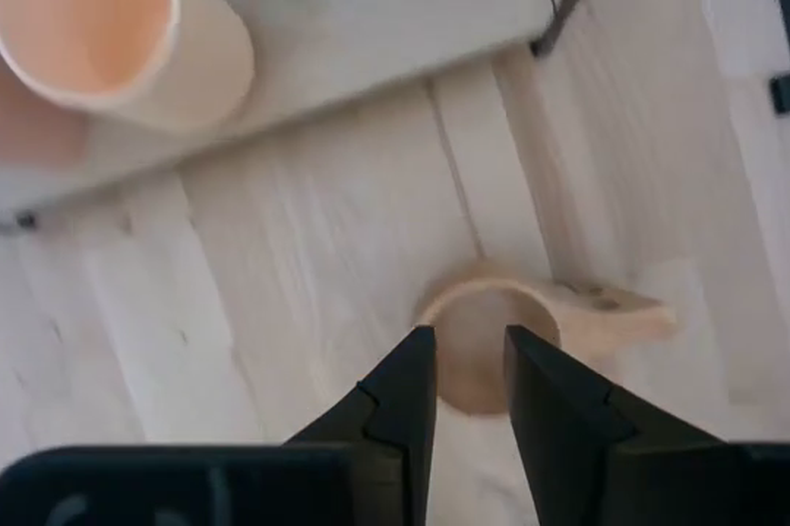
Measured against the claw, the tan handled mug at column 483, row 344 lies right.
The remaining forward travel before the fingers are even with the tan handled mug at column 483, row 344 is 192 mm.
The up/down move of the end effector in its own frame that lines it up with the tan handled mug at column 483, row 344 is 105 mm down.
